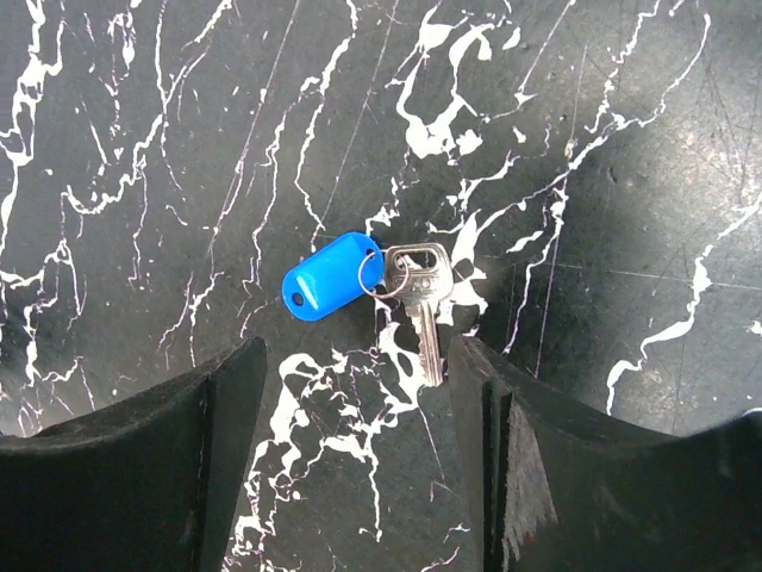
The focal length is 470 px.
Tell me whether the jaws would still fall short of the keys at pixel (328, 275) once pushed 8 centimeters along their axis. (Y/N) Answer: N
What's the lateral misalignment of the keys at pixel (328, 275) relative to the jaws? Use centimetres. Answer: left by 1.1 centimeters
